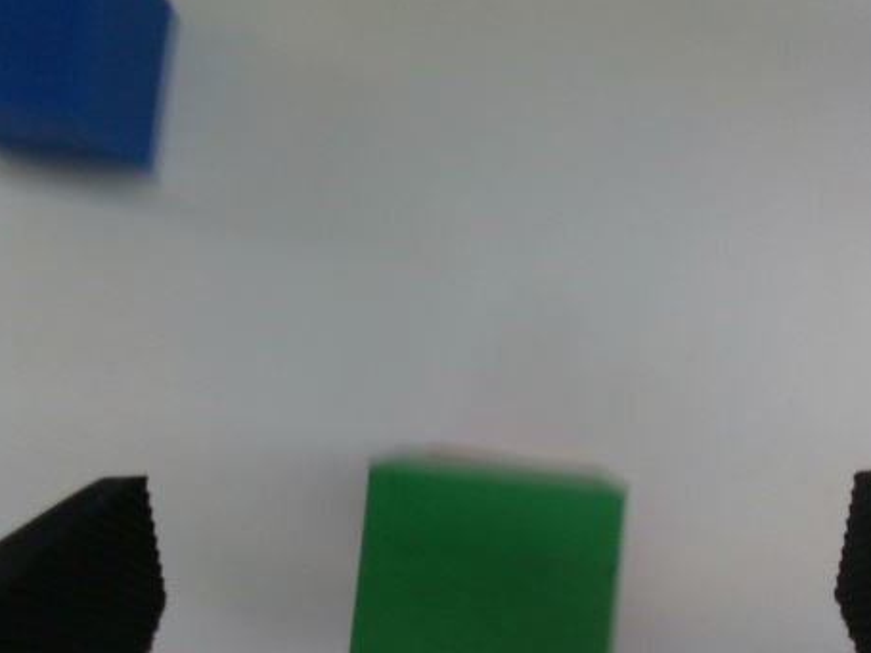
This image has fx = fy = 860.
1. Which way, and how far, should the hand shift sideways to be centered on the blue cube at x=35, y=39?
Best guess: 4.3 inches left.
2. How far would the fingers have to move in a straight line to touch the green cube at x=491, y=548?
Close to 1.8 inches.
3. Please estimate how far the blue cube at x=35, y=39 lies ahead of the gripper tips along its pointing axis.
Around 4.4 inches to go.
